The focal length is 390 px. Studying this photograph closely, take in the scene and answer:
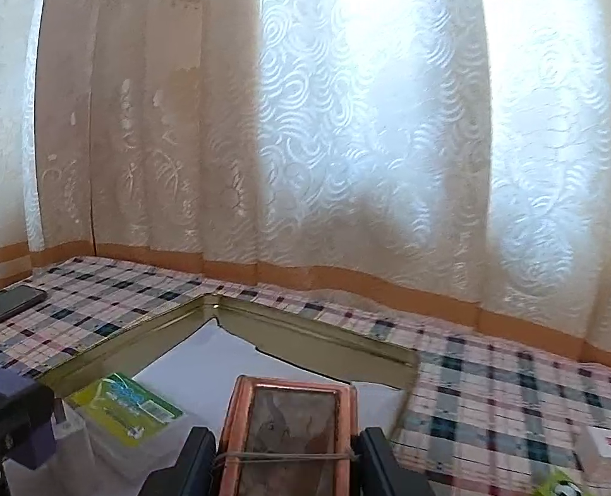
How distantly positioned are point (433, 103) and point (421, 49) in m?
0.065

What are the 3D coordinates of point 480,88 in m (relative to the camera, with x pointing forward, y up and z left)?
(0.352, 0.175, -0.179)

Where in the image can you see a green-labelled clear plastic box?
(131, 417)

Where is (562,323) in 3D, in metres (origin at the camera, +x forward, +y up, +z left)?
(0.385, -0.072, -0.309)

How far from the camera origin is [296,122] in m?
0.439

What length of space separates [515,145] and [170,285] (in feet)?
1.512

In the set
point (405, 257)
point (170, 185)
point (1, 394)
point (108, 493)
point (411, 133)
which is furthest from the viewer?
point (170, 185)

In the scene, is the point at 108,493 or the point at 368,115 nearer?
the point at 108,493

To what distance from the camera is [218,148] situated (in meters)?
0.472

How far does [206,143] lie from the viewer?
0.477 meters

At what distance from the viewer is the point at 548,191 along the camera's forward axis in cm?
35.8

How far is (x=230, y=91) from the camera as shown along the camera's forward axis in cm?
44.3

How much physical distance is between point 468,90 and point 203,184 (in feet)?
1.126

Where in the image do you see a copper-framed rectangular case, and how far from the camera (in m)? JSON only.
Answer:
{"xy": [283, 483], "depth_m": 0.092}

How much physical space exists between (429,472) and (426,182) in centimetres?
29.8

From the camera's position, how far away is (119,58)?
0.490 meters

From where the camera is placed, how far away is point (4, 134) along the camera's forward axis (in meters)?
0.573

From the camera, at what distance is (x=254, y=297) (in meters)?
0.479

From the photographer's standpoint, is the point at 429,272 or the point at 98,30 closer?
the point at 429,272
